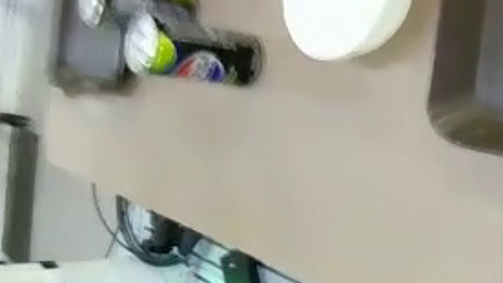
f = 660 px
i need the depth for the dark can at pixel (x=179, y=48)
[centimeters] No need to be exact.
about 53 cm
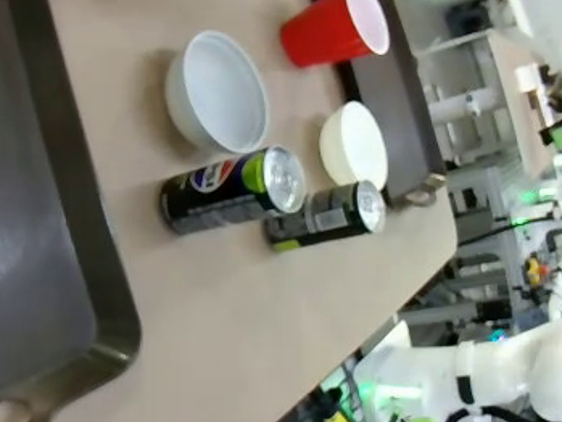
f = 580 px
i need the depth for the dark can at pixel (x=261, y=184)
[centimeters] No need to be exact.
about 44 cm
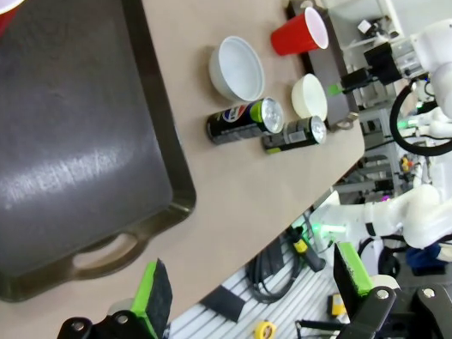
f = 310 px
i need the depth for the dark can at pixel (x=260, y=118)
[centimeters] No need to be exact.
about 44 cm
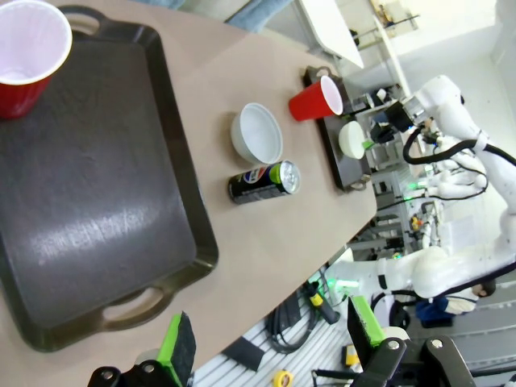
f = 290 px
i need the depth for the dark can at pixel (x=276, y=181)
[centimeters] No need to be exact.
about 44 cm
